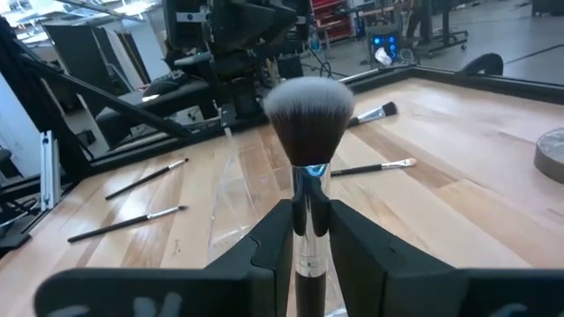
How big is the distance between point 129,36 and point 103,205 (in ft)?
16.089

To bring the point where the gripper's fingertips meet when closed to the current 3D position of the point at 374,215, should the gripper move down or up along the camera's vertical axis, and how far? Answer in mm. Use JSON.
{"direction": "down", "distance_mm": 31}

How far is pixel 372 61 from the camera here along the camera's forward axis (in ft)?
10.938

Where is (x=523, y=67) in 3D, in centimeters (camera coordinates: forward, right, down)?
(286.2, 243.4, -93.7)

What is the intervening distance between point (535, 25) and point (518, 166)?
5134 millimetres

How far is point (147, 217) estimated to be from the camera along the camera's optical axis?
353 millimetres

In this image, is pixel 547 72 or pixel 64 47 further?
pixel 64 47

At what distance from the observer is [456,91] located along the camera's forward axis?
0.477m

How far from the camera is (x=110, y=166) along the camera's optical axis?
0.571 metres

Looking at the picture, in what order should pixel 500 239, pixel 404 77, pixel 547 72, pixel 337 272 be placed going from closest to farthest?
pixel 337 272
pixel 500 239
pixel 404 77
pixel 547 72

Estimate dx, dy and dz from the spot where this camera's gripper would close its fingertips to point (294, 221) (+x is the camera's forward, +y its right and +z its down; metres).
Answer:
(-0.006, -0.006, 0.004)

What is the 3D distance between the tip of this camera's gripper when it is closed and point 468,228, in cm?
17.1

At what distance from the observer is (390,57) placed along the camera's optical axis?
3309mm

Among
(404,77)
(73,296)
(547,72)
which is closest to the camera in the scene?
(73,296)

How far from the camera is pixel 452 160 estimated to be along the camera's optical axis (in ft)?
0.985

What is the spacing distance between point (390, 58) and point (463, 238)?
3.490 meters

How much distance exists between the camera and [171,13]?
0.303 m

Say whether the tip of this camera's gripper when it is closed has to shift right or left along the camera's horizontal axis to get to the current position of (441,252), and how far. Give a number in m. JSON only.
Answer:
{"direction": "right", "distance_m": 0.102}

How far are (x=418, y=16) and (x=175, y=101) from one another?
4.286 metres

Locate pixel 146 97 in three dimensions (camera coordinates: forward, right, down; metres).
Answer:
(0.903, -0.431, -0.199)

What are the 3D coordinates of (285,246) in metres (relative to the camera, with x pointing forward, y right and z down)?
(0.075, 0.001, 0.023)

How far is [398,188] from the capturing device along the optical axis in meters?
0.281

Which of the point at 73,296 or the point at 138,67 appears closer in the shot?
the point at 73,296

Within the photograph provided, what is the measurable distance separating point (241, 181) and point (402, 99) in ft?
1.066

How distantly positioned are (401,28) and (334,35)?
0.965m

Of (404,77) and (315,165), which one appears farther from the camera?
(404,77)

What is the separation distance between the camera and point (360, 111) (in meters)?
0.505
